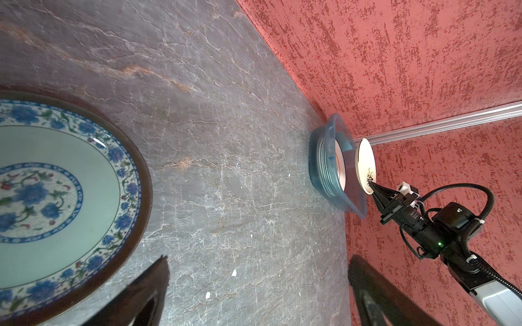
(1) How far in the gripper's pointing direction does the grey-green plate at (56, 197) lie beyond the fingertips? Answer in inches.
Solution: About 2.4 in
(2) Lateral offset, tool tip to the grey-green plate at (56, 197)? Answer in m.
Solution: Left: 0.163 m
